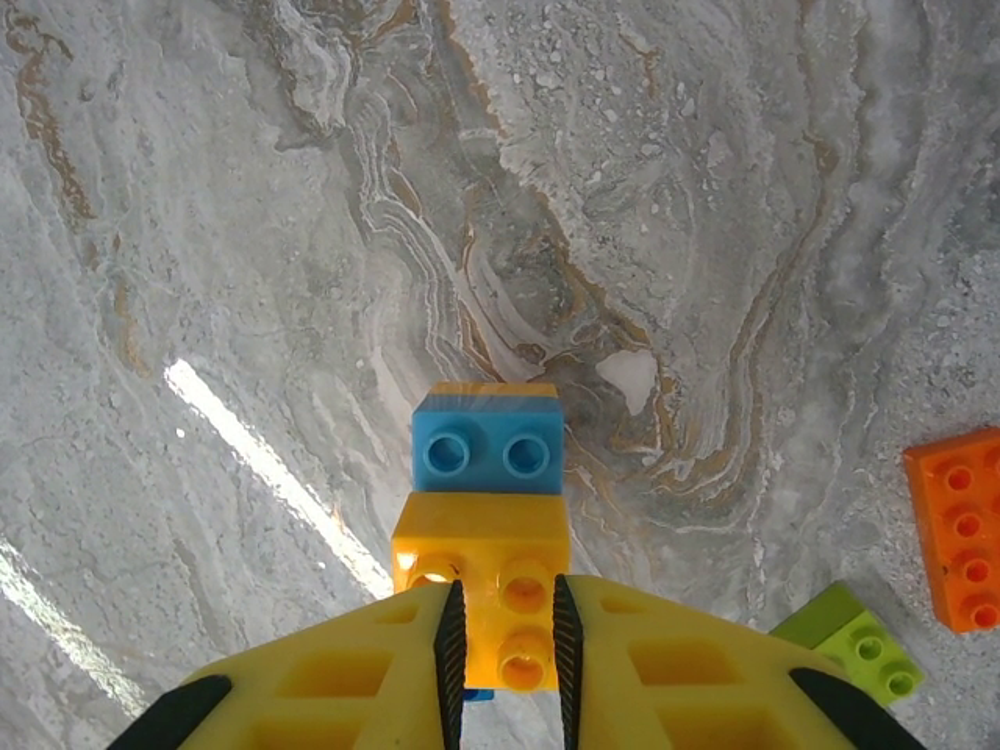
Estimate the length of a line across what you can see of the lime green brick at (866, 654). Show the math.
Physical span ≈ 2.9 cm
Opposite edges: (841, 629), (907, 695)
Span in the image = √((907 - 841)² + (695 - 629)²) = 93 px
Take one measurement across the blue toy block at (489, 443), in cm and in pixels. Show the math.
Physical span ≈ 3.2 cm
Opposite edges: (412, 442), (562, 445)
Span in the image = √((562 - 412)² + (445 - 442)²) = 150 px
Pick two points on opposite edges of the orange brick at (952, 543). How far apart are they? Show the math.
Physical span ≈ 6.4 cm
Opposite edges: (952, 439), (952, 628)
Span in the image = 628 - 439 = 189 px
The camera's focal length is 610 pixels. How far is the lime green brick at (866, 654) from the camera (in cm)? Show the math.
Depth = focal length · physical span / span in the image = 610 · 2.9 / 93 = 19.0 cm
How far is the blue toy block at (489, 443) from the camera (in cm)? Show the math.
Depth = focal length · physical span / span in the image = 610 · 3.2 / 150 = 13.0 cm
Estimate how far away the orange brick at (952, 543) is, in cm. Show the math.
Depth = focal length · physical span / span in the image = 610 · 6.4 / 189 = 20.7 cm
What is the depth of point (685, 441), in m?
0.20
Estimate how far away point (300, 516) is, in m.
0.21
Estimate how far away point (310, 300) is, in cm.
20.0
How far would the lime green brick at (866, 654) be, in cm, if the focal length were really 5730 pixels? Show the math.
Depth = focal length · physical span / span in the image = 5730 · 2.9 / 93 = 178.7 cm
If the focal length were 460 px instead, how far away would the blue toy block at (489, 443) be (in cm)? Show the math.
Depth = focal length · physical span / span in the image = 460 · 3.2 / 150 = 9.8 cm
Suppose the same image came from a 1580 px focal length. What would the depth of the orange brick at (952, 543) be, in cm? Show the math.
Depth = focal length · physical span / span in the image = 1580 · 6.4 / 189 = 53.5 cm
